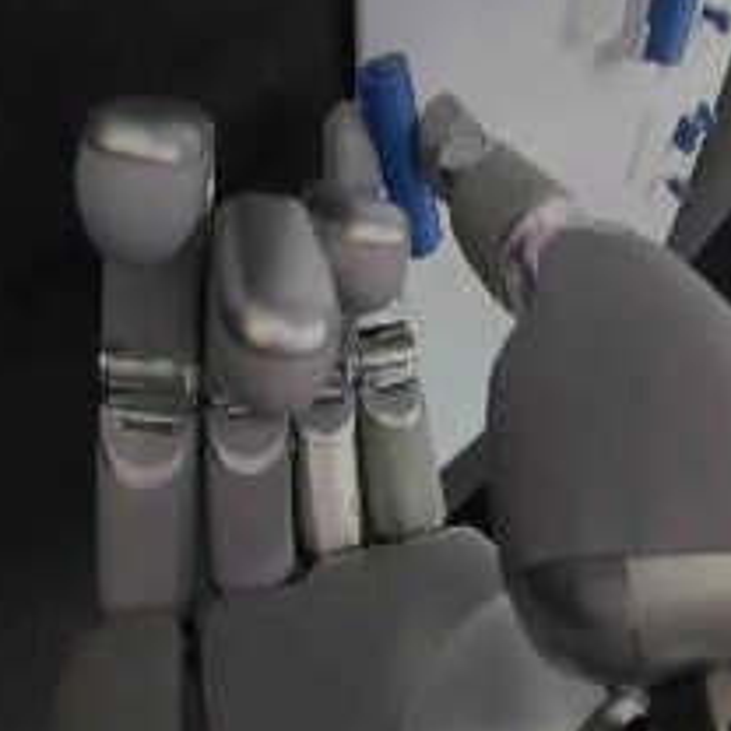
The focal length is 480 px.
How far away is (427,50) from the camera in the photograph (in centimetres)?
13.7

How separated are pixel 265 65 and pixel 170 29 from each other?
28 millimetres

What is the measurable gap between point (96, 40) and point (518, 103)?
158 mm

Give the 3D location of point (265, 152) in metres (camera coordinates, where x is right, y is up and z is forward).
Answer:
(-0.031, 0.050, 0.135)

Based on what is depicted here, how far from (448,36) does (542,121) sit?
0.078m

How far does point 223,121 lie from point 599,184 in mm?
236

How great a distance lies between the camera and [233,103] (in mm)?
119

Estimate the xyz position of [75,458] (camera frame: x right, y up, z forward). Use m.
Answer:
(-0.108, -0.031, 0.161)

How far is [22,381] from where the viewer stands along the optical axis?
13.1cm

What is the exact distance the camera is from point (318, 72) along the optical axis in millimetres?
127

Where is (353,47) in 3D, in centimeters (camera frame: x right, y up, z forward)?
(-0.5, 7.5, 12.8)

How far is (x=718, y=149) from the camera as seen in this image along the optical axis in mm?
416

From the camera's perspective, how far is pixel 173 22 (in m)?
0.098

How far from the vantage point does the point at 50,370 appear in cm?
13.5

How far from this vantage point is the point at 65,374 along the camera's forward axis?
0.139 metres

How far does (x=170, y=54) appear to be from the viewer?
0.102 m

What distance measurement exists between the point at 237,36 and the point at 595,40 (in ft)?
0.507

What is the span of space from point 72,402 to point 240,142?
3.57 inches
